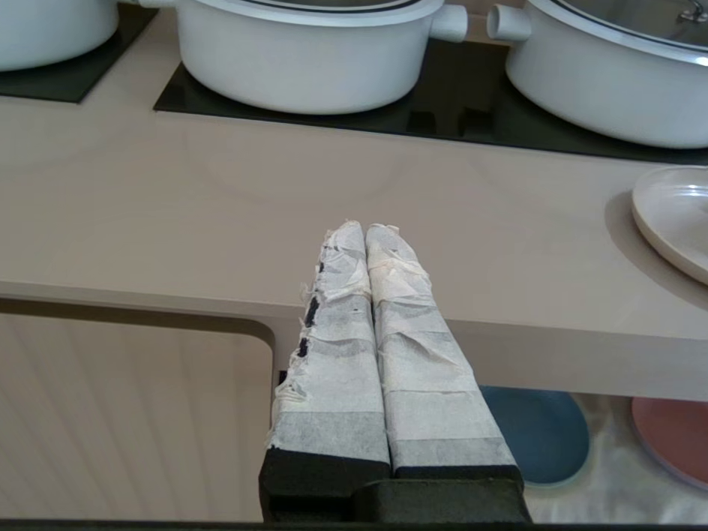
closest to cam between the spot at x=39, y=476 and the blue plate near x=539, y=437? the spot at x=39, y=476
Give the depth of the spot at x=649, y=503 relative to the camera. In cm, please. 75.2 centimetres
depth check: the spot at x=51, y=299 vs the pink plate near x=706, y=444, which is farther the pink plate near x=706, y=444
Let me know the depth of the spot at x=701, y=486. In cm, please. 75.0 centimetres
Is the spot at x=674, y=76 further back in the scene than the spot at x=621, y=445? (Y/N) N
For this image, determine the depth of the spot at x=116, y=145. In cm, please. 48.0 centimetres
